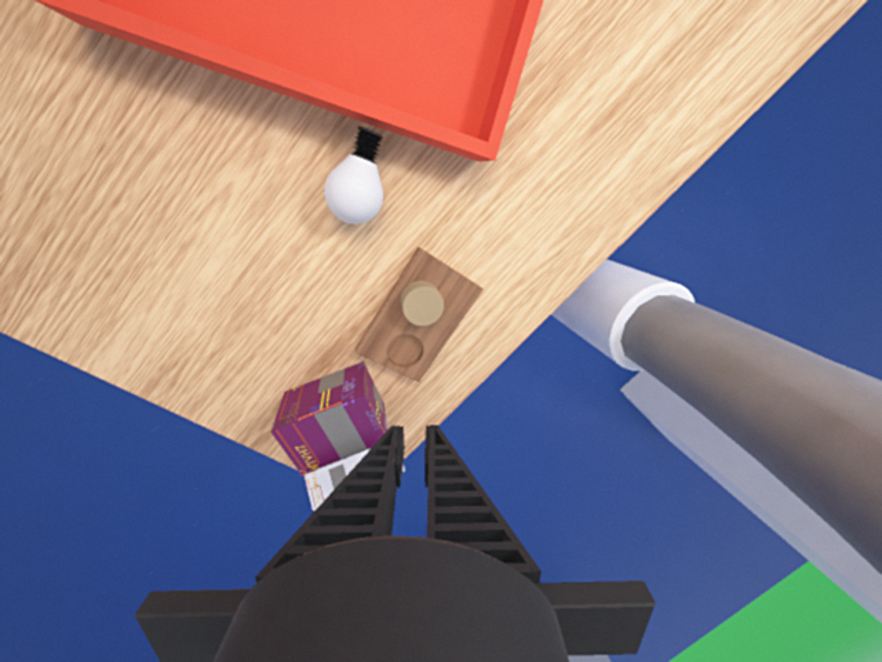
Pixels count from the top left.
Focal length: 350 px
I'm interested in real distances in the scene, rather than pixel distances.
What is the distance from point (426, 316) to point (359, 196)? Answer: ~3.8 in
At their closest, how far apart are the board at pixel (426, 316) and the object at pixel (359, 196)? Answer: ~1.6 in
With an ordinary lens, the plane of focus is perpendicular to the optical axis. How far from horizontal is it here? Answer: ~27°
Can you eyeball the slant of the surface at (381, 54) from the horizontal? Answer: ~0°
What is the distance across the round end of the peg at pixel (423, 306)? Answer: ~1.2 in
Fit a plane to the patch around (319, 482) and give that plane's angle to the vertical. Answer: ~46°
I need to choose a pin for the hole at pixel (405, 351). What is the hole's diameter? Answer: ~1.2 in
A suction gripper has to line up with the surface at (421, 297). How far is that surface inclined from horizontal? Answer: ~1°
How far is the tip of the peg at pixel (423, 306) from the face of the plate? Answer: ~0.6 in
